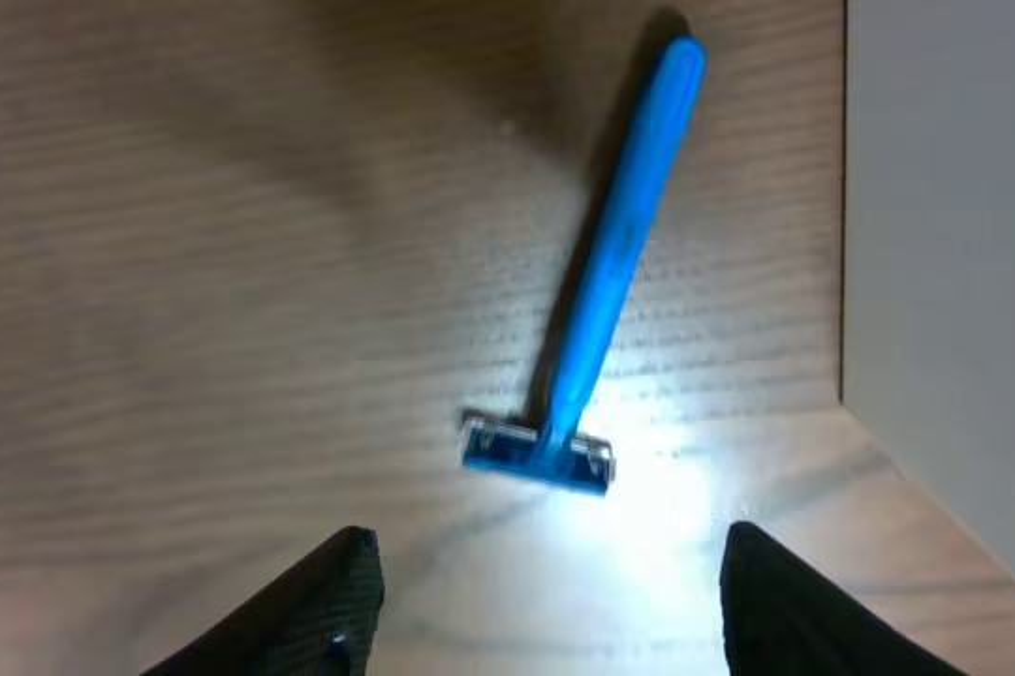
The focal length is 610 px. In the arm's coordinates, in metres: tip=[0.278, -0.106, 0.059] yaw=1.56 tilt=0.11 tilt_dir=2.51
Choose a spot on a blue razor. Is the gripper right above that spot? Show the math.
Blue razor: pixel (549, 453)
Going straight down, the gripper lands at: (514, 373)
Offset right in the image ≈ 0.009 m
Offset up in the image ≈ -0.017 m
Image right, in the arm's axes = (cos(yaw), sin(yaw)) = (cos(1.56), sin(1.56)) = (0.011, 1.000)
Image up, in the arm's axes = (-sin(yaw), cos(yaw)) = (-1.000, 0.011)
Move = offset right * image right + offset up * image up = 0.009 * (0.011, 1.000) + (-0.017) * (-1.000, 0.011) = (0.017, 0.009) m
Target = tip + move = (0.278, -0.106) + (0.017, 0.009) = (0.295, -0.097) m
Length of the move = sqrt(0.017^2 + 0.009^2) = 0.019 m
Lined up (within 0.02 m)? 0.019 < 0.02, so yes
